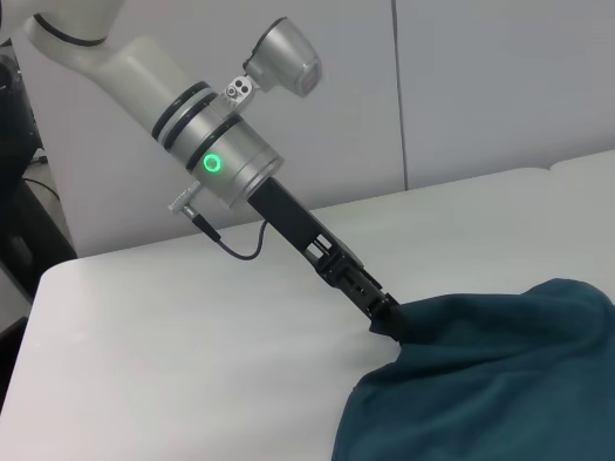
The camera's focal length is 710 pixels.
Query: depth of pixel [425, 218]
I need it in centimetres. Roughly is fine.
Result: 76 cm, roughly.
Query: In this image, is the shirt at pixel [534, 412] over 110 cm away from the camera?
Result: no
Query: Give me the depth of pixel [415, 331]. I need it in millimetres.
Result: It's 546 mm away.
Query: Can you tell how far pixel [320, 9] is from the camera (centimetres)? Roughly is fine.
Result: Close to 73 cm.
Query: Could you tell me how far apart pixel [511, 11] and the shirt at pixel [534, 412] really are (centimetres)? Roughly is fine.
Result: The distance is about 48 cm.
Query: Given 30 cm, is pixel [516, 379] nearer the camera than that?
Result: no
